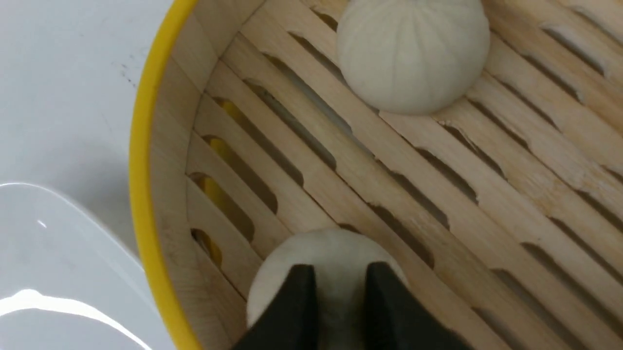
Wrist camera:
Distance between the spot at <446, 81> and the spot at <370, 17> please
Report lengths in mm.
34 millimeters
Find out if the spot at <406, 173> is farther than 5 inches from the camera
yes
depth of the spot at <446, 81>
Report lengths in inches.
6 inches
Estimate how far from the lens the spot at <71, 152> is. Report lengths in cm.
22 centimeters
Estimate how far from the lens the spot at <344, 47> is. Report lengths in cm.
16 centimeters
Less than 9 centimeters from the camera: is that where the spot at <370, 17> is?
no
